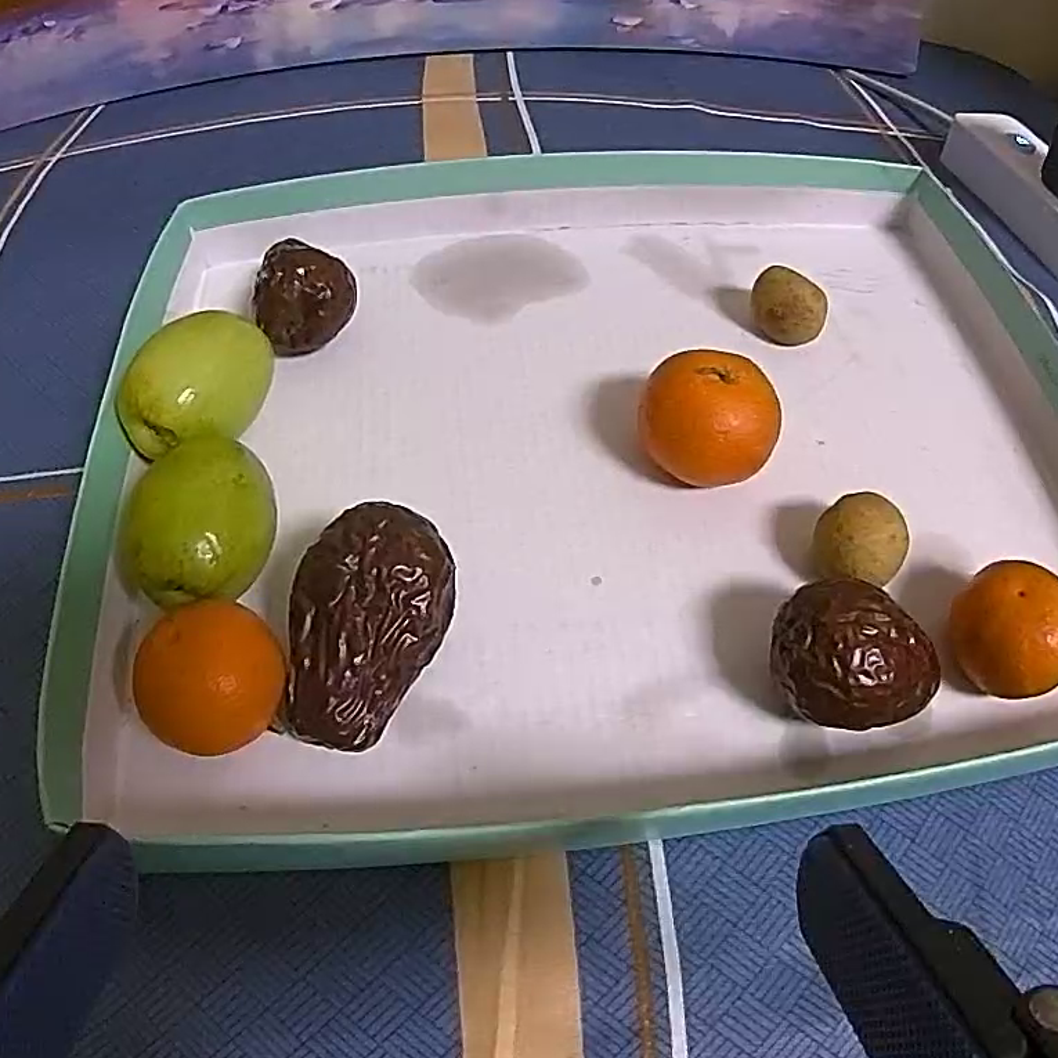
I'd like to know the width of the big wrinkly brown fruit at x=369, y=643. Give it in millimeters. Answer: The physical width of the big wrinkly brown fruit at x=369, y=643 comes out to 36 millimeters.
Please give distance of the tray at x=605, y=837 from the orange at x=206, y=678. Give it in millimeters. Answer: The Euclidean distance from the tray at x=605, y=837 to the orange at x=206, y=678 measures 89 millimeters.
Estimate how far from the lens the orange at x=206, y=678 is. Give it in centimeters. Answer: Looking through the camera, the orange at x=206, y=678 is about 17.4 centimeters away.
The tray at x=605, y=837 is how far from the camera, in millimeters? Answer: The range from the camera to the tray at x=605, y=837 is 163 millimeters.
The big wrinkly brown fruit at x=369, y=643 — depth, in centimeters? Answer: The big wrinkly brown fruit at x=369, y=643 is at a depth of 18.0 centimeters.
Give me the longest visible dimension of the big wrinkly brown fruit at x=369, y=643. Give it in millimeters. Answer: A ruler laid along the big wrinkly brown fruit at x=369, y=643 would read about 56 millimeters.
